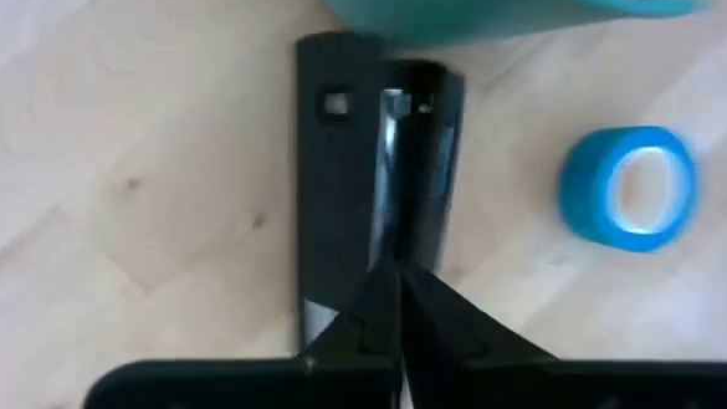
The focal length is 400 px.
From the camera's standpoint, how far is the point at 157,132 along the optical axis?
15.8 centimetres

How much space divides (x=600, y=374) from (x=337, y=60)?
13.4 cm

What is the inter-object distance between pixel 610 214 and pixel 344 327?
0.175 meters

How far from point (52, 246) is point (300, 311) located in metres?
0.101

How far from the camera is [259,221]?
0.174m

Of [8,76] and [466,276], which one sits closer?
[8,76]

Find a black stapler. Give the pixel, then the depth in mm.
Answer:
(334, 187), 152 mm

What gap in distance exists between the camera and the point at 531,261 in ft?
0.698

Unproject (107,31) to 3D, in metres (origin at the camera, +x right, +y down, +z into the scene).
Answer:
(-0.097, -0.065, 0.149)

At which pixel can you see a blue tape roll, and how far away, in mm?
(629,188), 201 mm

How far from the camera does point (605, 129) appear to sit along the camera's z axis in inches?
8.14

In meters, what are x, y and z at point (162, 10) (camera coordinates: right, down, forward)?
(-0.078, -0.075, 0.152)

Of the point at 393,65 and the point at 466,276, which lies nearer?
the point at 393,65

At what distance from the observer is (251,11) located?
0.526 feet

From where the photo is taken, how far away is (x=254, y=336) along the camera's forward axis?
0.181 meters

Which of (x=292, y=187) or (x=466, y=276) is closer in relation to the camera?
(x=292, y=187)

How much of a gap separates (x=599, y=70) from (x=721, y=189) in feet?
0.375

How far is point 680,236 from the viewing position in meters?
0.237

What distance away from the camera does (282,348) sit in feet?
0.608
